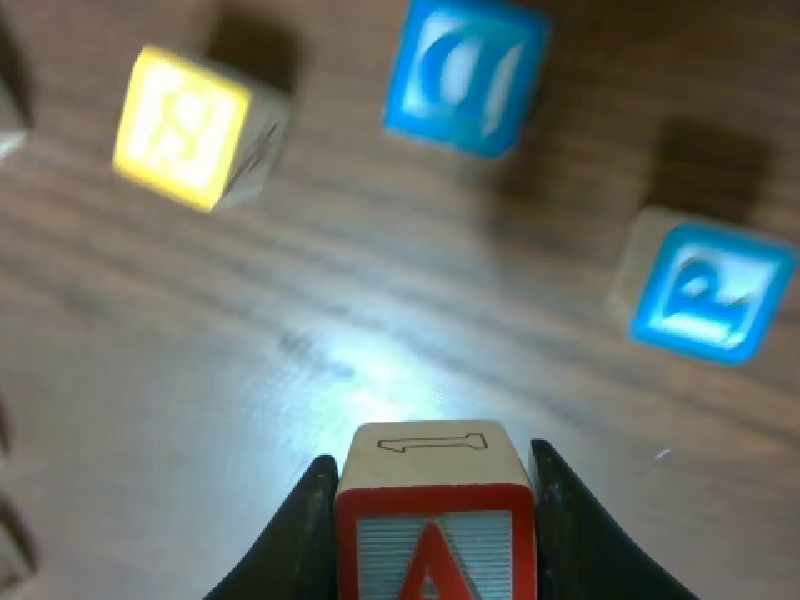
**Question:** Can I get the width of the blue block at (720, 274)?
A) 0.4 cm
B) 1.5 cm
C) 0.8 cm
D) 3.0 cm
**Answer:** D

